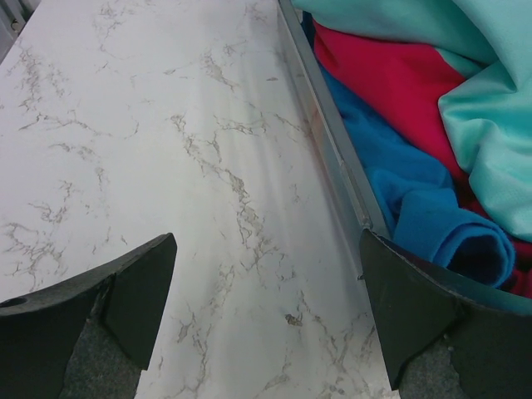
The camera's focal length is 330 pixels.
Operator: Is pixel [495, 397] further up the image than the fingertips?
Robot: no
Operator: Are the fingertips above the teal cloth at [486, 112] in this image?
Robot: no
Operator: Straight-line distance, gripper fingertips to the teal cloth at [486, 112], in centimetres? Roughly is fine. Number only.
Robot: 17
